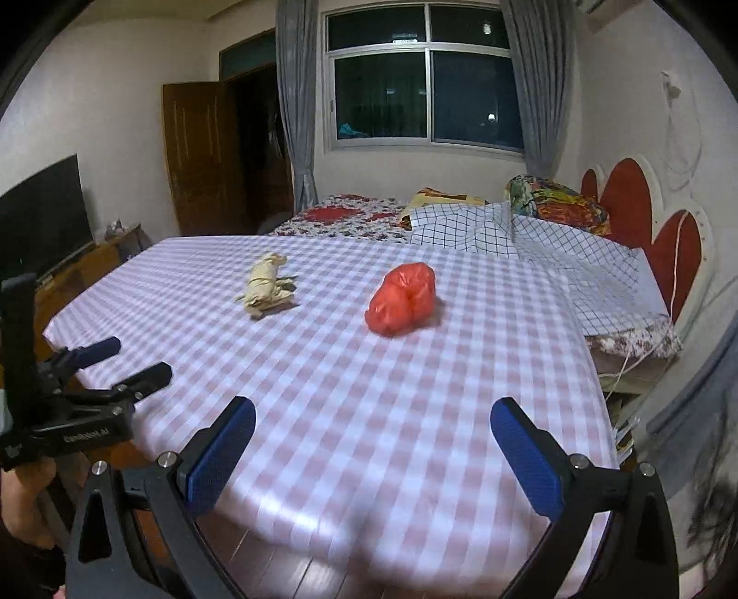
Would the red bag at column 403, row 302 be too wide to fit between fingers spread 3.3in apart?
No
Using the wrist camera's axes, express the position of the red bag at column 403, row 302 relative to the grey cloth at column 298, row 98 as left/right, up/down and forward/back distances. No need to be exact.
24in right; 67in down; 55in back
